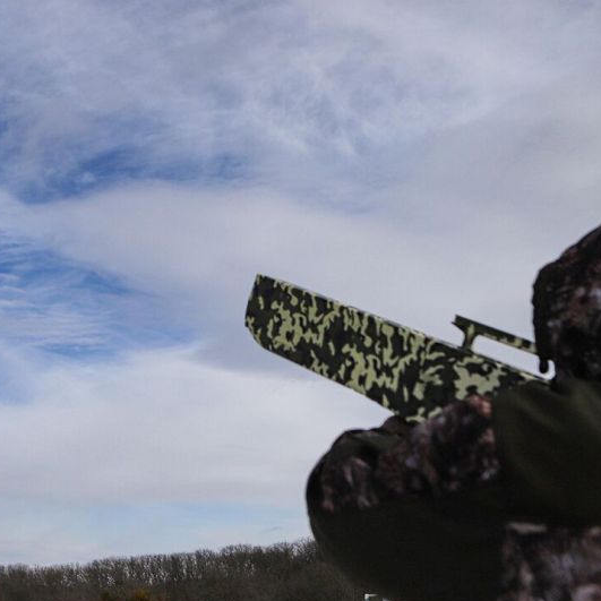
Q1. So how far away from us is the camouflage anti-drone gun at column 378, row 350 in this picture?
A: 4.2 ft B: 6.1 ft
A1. B

